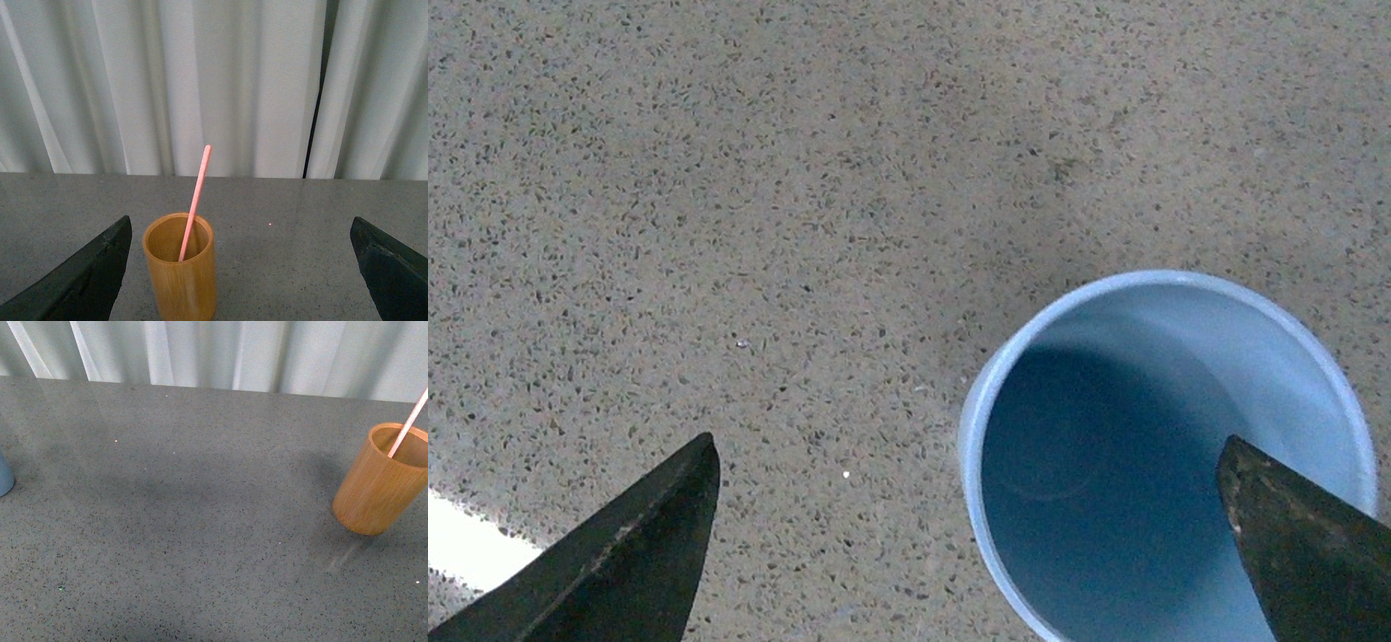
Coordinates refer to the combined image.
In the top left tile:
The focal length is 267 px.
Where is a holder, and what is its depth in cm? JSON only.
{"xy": [179, 274], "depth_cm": 27.4}
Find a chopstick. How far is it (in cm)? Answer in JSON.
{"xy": [195, 201], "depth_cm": 32.4}
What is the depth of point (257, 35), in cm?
50.7
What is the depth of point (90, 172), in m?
0.685
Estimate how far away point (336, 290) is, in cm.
38.3
